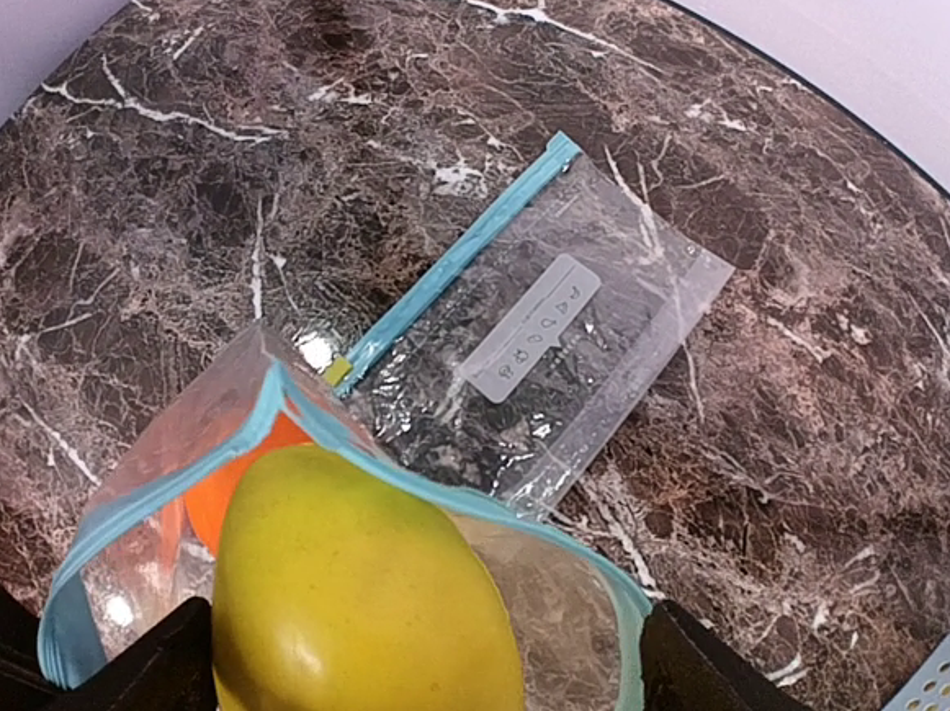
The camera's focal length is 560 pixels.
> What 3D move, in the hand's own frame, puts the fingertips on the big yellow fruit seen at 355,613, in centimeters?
left by 1.1 centimeters, up by 1.9 centimeters, back by 0.9 centimeters
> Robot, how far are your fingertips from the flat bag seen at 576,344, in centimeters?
around 20.7 centimeters
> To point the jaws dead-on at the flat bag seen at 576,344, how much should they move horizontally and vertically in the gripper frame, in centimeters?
right by 7.3 centimeters, down by 2.9 centimeters
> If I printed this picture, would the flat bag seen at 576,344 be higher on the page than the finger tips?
yes
